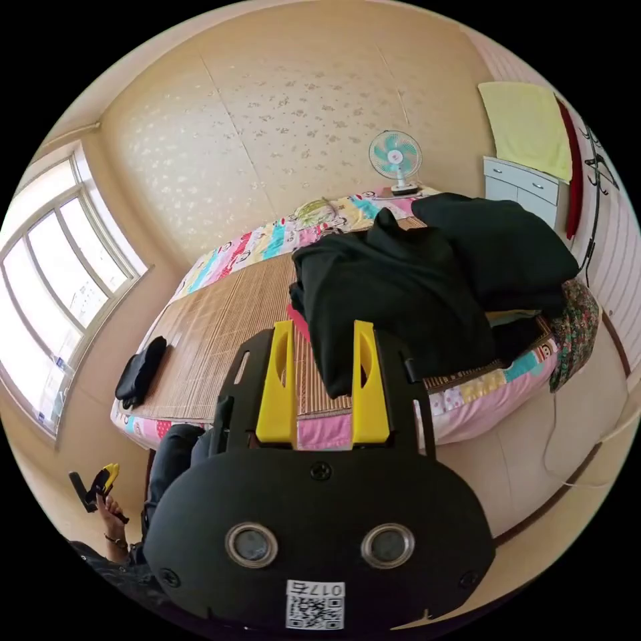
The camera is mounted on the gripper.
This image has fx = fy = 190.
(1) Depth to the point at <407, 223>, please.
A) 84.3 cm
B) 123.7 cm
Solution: A)
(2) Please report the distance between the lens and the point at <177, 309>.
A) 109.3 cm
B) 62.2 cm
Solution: A)
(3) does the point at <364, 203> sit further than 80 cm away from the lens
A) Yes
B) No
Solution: A)
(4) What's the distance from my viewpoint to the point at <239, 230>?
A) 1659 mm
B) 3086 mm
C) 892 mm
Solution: A)
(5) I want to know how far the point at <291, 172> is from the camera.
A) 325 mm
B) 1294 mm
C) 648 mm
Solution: B)
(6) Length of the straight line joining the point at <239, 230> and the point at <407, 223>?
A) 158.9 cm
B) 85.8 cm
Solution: A)
